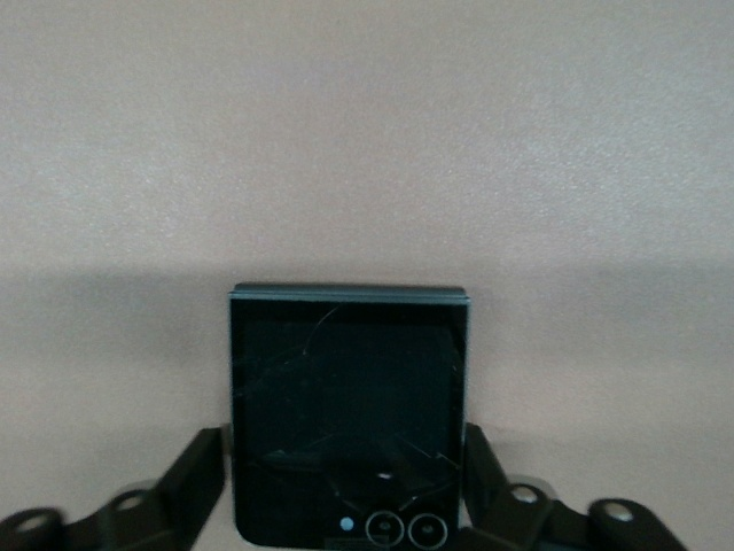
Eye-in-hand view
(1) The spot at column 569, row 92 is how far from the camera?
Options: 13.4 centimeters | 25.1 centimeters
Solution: 13.4 centimeters
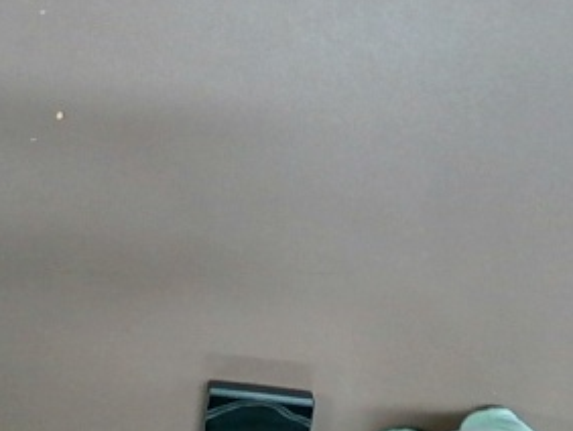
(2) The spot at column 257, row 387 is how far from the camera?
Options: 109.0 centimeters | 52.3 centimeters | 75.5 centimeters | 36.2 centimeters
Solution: 52.3 centimeters
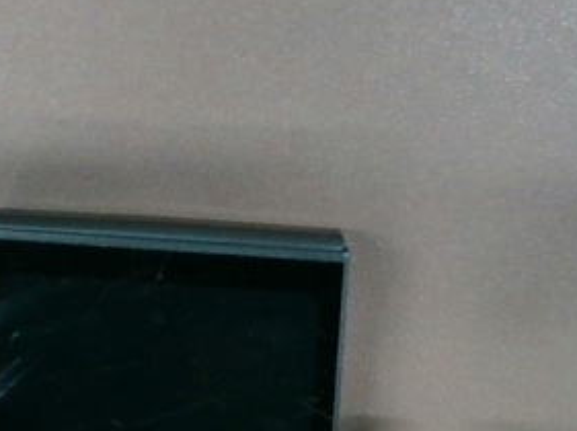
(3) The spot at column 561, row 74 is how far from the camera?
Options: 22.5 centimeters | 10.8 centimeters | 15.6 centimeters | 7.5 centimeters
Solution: 15.6 centimeters
